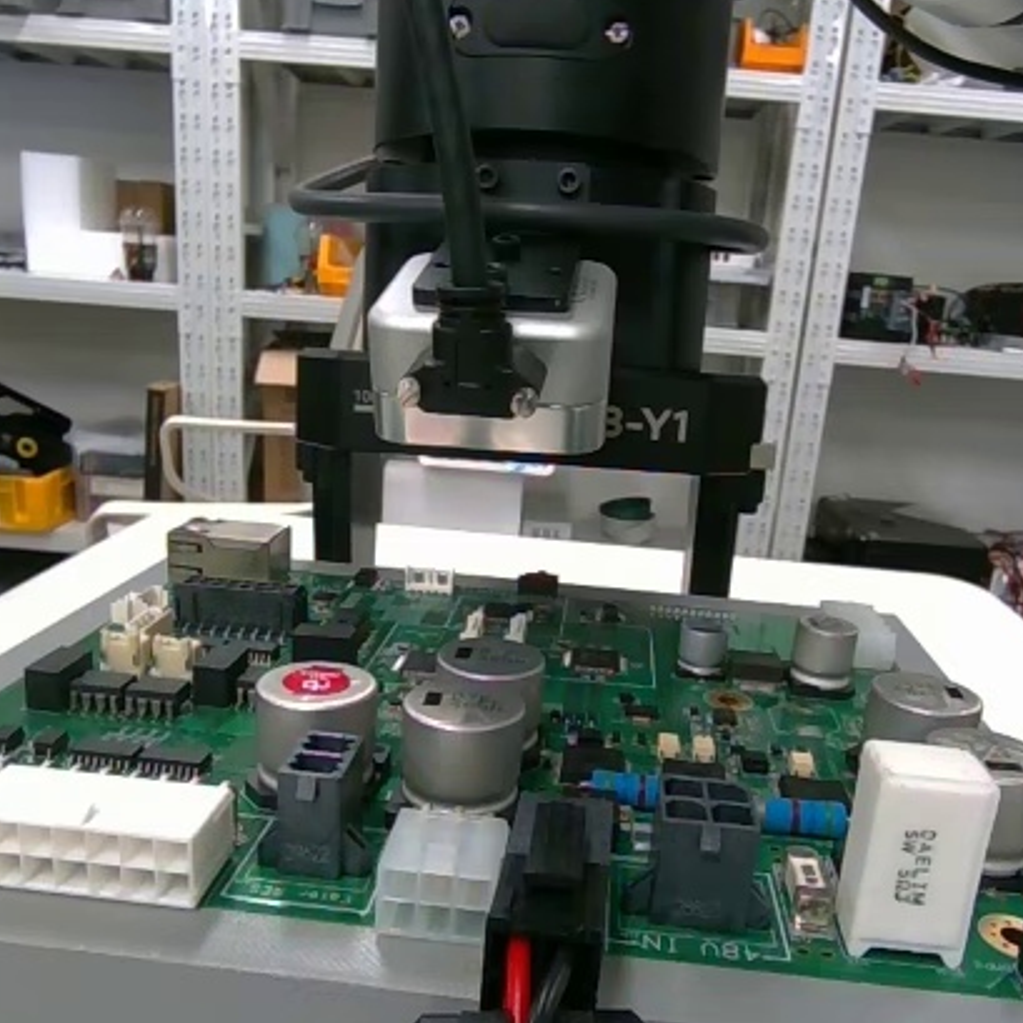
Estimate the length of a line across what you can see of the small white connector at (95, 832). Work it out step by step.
Physical span ≈ 1.6 cm
Edges: (89, 893), (102, 776)
Span in the image = sqrt((102 - 89)^2 + (893 - 776)^2) = 118 px
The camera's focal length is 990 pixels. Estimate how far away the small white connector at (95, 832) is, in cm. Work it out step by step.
Depth = focal length * physical span / span in the image = 990 * 1.6 / 118 = 13.4 cm
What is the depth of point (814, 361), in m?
2.44
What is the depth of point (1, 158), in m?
2.58
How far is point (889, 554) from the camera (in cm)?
265.5
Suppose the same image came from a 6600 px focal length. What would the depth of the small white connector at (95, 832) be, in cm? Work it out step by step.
Depth = focal length * physical span / span in the image = 6600 * 1.6 / 118 = 89.5 cm
